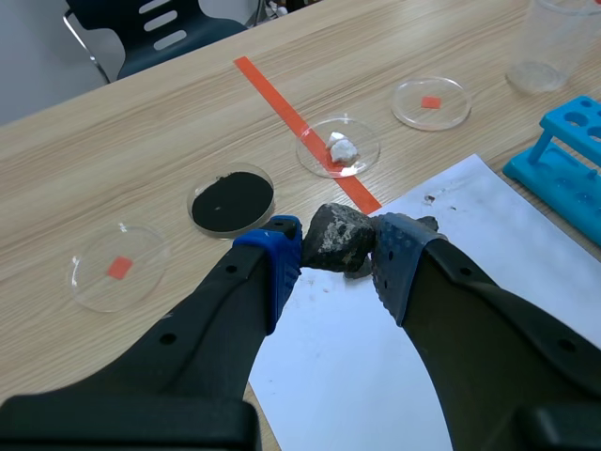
### Which of these is closer to the viewer: the spot at (387, 426) or the spot at (327, 329)? Tell me briefly.
The spot at (387, 426).

### Which of these is closer to the viewer: the spot at (469, 286) or the spot at (509, 103)? Tell me briefly.
The spot at (469, 286).

### Between the spot at (118, 136) and the spot at (469, 286), what's the distance? Answer in millimetres. Tell me briefly.
Straight line: 464 mm.

### How far off is the spot at (327, 329) from the spot at (509, 103)? Answer in millimetres. Tell me briefly.
roughly 339 mm

### Estimate how far from the lens the spot at (407, 70) is. Answer in millimetres. Answer in a sentence.
I'd estimate 472 mm.

### If you stretched a string from the spot at (407, 70) straight to the spot at (387, 426), how long would it be? Answer in millimetres. Tell me briefly.
Roughly 413 mm.

### From this vantage point, how far off is the spot at (118, 136)? Answer in millimetres. Tell me briefly.
About 450 mm.

